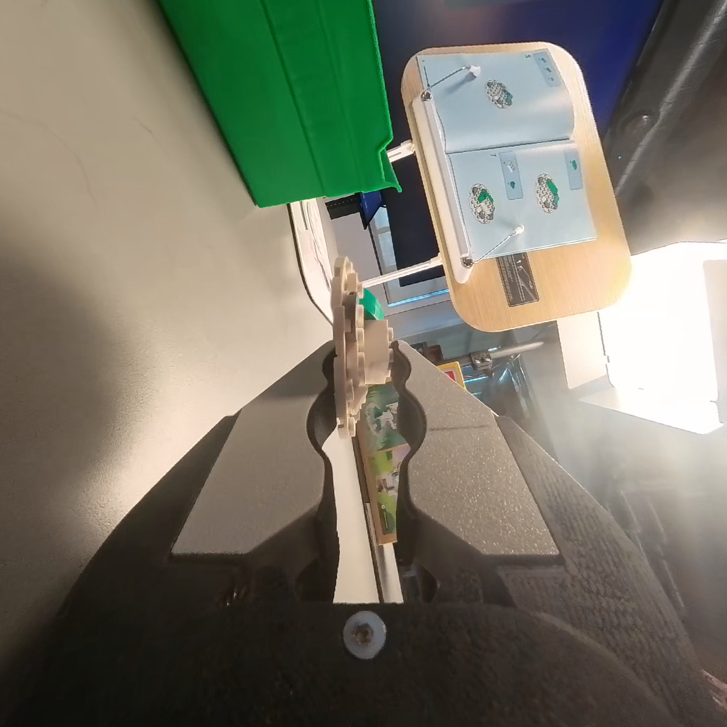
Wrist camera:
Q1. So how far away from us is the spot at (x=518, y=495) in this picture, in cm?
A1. 7.3 centimetres

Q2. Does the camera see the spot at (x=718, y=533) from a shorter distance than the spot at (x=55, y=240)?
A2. No

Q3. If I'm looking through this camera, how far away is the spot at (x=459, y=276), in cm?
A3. 40.8 centimetres

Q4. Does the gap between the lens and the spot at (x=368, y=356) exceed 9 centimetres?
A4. Yes

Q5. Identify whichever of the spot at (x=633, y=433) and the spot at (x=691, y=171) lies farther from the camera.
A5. The spot at (x=633, y=433)

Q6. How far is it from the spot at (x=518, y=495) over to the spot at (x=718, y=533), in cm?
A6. 449.5 centimetres

